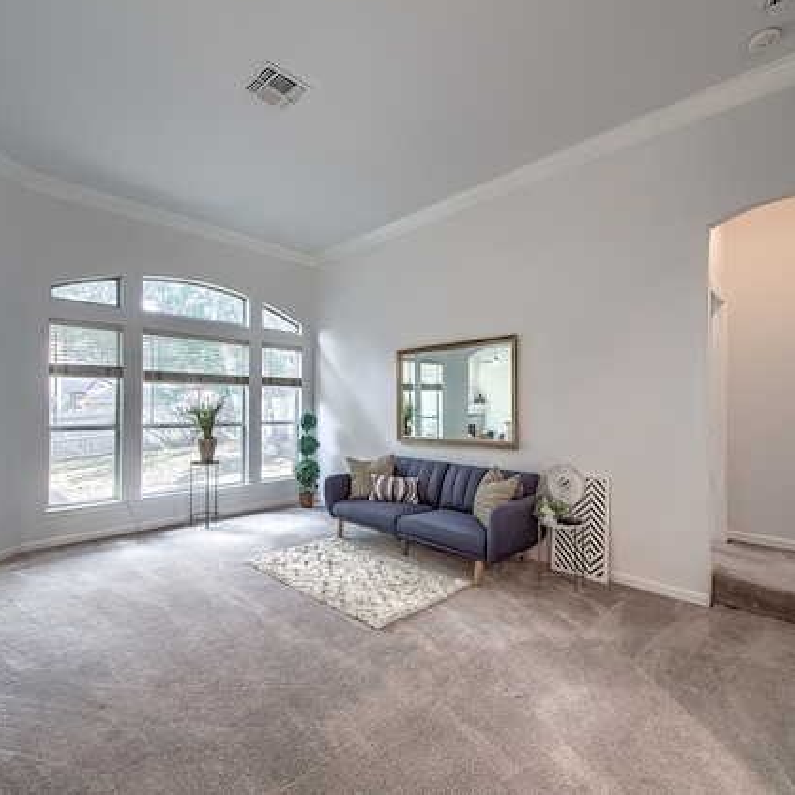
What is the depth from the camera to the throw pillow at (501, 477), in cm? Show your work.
Edge pixels: (482, 477), (523, 494)
Real span across the view: about 37.1 cm
Span in pixels = sqrt((523 - 482)^2 + (494 - 477)^2) = 44 px
Focal length: about 460 px
Distance = focal length * real span / span in pixels = 460 * 37.1 / 44 = 387.9 cm
